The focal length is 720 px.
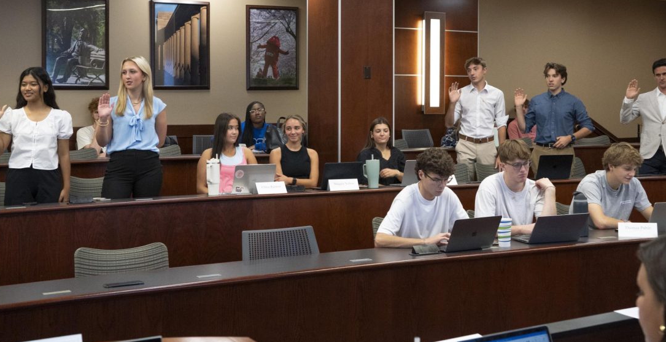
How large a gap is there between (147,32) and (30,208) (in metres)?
5.99

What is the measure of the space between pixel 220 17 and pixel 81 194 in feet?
17.2

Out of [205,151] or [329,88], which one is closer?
[205,151]

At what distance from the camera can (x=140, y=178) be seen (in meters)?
4.75

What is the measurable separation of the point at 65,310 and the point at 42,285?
27 centimetres

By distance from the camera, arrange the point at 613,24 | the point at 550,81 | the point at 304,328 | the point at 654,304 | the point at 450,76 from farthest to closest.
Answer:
the point at 613,24 → the point at 450,76 → the point at 550,81 → the point at 304,328 → the point at 654,304

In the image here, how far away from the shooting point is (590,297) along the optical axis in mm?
3520

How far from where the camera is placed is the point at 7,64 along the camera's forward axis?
9046mm

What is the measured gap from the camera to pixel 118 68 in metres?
9.57

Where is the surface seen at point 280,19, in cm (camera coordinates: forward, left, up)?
(1026, 75, 214)

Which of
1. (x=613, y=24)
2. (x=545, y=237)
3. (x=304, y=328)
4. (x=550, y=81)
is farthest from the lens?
(x=613, y=24)

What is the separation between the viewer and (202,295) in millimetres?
2757

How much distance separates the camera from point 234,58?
1012cm

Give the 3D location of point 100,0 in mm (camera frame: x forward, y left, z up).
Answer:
(9342, 3001, 2201)

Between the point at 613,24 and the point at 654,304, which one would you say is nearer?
the point at 654,304

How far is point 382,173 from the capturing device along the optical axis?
5.60 m

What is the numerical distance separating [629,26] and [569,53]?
53.8 inches

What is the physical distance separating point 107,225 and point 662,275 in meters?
3.62

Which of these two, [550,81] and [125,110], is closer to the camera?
[125,110]

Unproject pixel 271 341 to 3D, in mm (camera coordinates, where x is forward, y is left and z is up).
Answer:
(2839, 240, -666)

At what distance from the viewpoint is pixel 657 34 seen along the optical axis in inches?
508

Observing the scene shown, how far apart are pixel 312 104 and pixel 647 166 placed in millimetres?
3166

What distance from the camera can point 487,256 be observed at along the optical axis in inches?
128
